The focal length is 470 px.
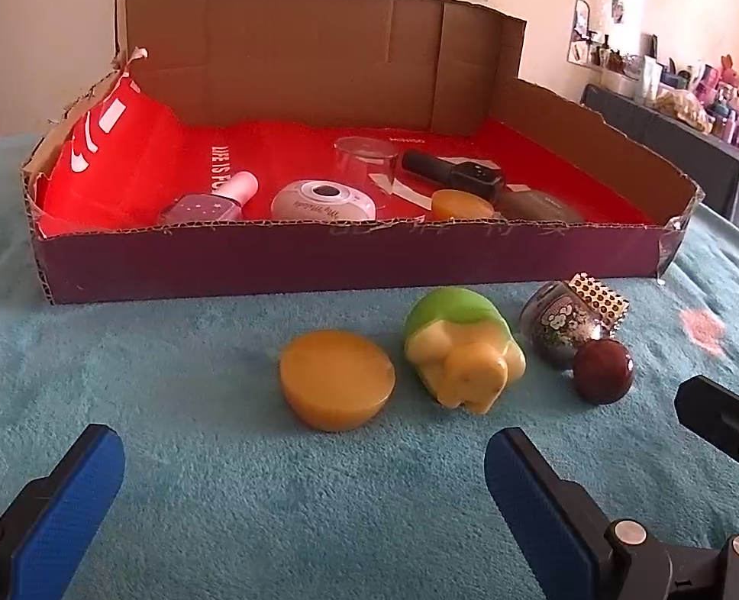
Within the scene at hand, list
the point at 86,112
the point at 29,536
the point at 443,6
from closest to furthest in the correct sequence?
the point at 29,536 → the point at 86,112 → the point at 443,6

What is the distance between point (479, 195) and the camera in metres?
0.304

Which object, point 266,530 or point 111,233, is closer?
point 266,530

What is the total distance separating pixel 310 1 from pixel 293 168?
167 millimetres

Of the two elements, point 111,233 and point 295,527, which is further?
point 111,233

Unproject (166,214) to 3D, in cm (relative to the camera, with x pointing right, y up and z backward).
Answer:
(-9.4, 4.1, -20.4)

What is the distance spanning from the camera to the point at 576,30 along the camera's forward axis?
48.24 inches

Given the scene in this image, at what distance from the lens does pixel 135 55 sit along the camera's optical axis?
29.8cm

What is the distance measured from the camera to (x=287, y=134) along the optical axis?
37.1 cm

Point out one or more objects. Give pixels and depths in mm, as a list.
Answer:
- glittery capsule (558, 323): 182 mm
- red liner (267, 152): 332 mm
- teal fleece-covered bench (230, 577): 101 mm
- dark red ball (601, 371): 167 mm
- round yellow puck (338, 379): 147 mm

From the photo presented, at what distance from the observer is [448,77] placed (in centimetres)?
41.7

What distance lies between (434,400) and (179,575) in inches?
4.08

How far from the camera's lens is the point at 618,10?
1198 millimetres

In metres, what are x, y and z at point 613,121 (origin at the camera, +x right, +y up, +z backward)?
(0.765, 0.534, -1.234)

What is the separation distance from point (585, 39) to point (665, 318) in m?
1.424

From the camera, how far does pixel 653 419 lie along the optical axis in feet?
0.562

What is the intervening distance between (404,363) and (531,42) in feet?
4.644

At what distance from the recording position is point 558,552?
75 millimetres
